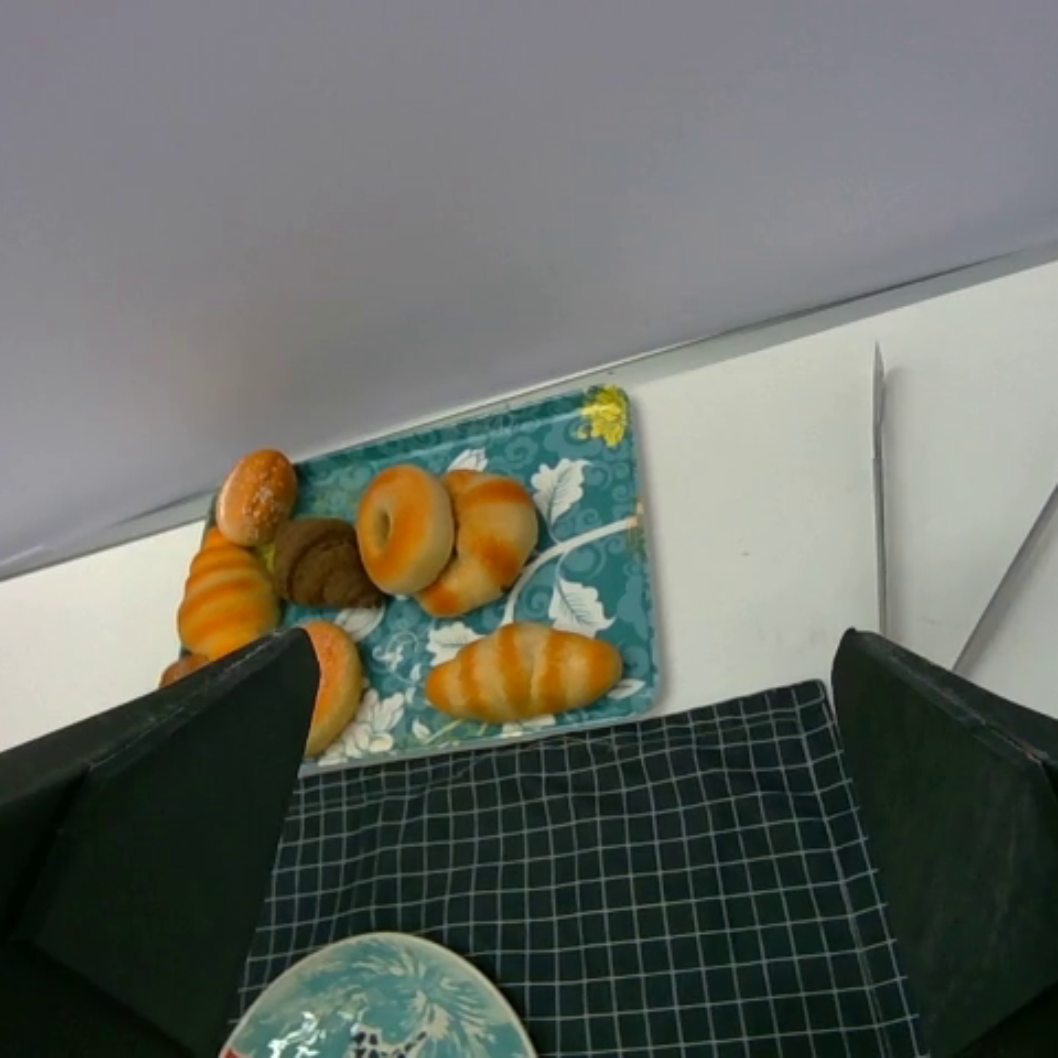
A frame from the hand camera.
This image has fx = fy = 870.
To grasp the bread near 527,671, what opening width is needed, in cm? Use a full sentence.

The true width of the bread near 527,671 is 5.8 cm.

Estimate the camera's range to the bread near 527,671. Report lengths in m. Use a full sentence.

The z-distance from the camera to the bread near 527,671 is 0.542 m.

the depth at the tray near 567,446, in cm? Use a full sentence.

The camera is separated from the tray near 567,446 by 66.5 cm.

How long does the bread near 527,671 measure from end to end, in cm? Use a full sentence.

The longest side of the bread near 527,671 is approximately 12.6 cm.

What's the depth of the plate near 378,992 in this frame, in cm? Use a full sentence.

Relative to the camera, the plate near 378,992 sits at a depth of 49.5 cm.

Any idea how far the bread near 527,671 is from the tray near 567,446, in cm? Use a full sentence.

The distance separating the bread near 527,671 and the tray near 567,446 is roughly 19.6 cm.

